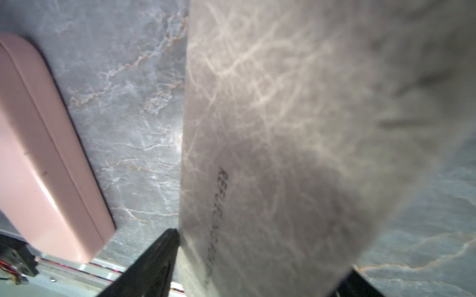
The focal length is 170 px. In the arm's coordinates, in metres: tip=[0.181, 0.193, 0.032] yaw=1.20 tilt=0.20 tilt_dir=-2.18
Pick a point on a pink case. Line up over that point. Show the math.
Pink case: at (52, 202)
Going straight down, the gripper lands at: (246, 206)
Gap right in the picture ~ -0.128 m
Gap up in the picture ~ 0.005 m
Picture right, in the arm's axes = (cos(yaw), sin(yaw)) = (cos(1.20), sin(1.20)) = (0.362, 0.932)
Picture up, in the arm's axes = (-sin(yaw), cos(yaw)) = (-0.932, 0.362)
Move = gap right * picture right + gap up * picture up = -0.128 * (0.362, 0.932) + 0.005 * (-0.932, 0.362) = (-0.051, -0.117) m
Target = tip + move = (0.181, 0.193) + (-0.051, -0.117) = (0.130, 0.076) m
Distance to move = sqrt((-0.051)**2 + (-0.117)**2) = 0.128 m
Lined up before the move (within 0.02 m)? 0.128 >= 0.02, so no
